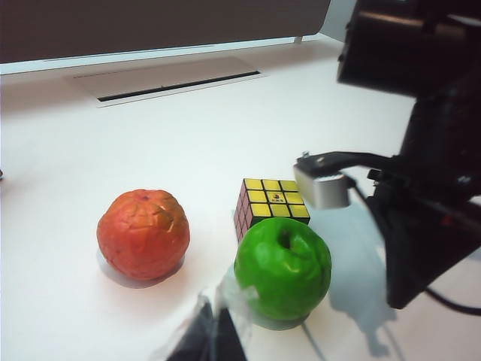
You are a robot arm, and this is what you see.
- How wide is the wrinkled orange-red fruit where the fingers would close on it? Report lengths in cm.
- 7.2 cm
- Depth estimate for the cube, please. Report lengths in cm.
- 32.9 cm
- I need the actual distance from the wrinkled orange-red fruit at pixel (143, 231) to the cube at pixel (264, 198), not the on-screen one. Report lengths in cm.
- 12.0 cm
